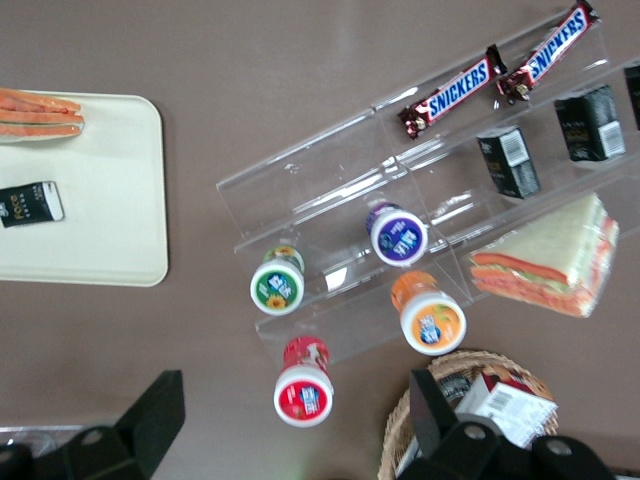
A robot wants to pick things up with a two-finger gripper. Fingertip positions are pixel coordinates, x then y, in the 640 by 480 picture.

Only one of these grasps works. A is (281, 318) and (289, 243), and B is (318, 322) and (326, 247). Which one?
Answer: A

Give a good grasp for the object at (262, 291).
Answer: [[246, 270], [312, 292]]

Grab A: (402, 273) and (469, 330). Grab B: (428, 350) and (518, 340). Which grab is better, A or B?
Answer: A

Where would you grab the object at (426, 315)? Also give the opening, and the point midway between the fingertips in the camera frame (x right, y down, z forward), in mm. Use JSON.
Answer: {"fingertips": [[391, 332], [460, 292]], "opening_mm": 76, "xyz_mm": [97, 69, 368]}

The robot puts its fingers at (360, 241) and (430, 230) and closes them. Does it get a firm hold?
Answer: Yes

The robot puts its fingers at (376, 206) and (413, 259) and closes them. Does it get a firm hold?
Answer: No

